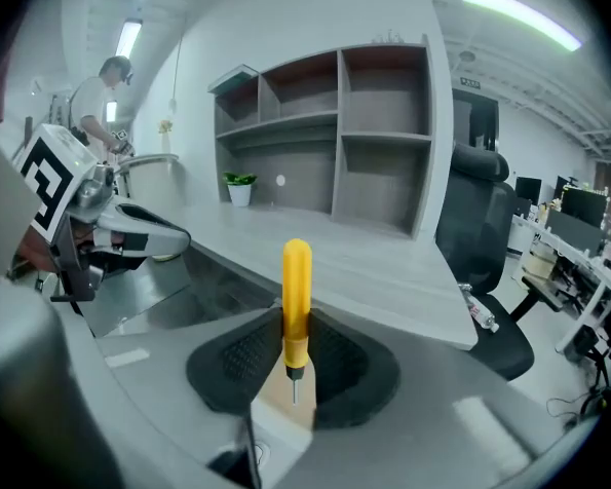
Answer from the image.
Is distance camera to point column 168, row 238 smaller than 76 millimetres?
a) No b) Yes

a) No

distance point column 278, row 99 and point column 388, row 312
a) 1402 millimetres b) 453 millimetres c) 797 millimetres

c) 797 millimetres

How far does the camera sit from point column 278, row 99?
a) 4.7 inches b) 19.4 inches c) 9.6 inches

b) 19.4 inches

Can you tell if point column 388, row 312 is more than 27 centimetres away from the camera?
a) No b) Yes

a) No

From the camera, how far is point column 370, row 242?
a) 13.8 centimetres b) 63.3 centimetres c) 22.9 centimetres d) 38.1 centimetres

d) 38.1 centimetres

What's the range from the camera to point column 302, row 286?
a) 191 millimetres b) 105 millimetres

b) 105 millimetres

